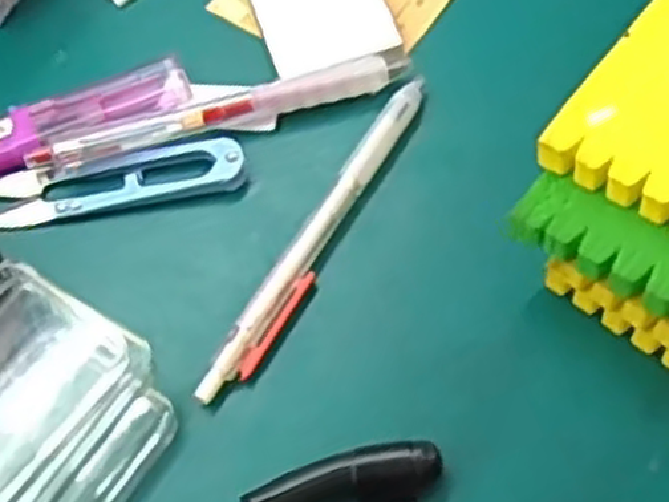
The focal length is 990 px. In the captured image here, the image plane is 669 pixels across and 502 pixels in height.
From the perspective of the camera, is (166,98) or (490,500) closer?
(490,500)

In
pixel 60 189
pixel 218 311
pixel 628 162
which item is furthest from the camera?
pixel 60 189

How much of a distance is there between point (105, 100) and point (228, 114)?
0.048 metres

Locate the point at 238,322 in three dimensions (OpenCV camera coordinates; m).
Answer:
(-0.031, 0.023, 0.322)

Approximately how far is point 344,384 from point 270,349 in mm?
27

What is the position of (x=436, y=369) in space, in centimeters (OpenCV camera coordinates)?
(3.3, 3.9, 31.9)

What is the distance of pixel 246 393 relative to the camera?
323 mm

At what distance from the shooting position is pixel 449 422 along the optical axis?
0.312 meters

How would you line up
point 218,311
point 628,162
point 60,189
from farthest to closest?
point 60,189
point 218,311
point 628,162

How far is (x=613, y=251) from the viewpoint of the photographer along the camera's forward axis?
292 mm

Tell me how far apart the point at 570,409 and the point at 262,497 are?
100 millimetres

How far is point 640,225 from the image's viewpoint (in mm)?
293

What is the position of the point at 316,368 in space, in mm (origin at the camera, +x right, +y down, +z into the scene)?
(-6, 39, 324)

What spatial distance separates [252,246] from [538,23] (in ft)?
0.519

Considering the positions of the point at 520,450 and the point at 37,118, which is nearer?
the point at 520,450

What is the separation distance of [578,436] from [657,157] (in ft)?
0.291

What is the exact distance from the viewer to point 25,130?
1.197 feet

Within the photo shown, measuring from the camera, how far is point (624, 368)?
31.4 centimetres

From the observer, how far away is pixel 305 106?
36.8cm

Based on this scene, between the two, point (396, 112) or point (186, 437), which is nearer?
point (186, 437)

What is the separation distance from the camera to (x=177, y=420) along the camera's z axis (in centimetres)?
31.8

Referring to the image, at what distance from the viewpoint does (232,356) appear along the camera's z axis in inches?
12.55

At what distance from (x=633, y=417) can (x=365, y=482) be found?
87mm
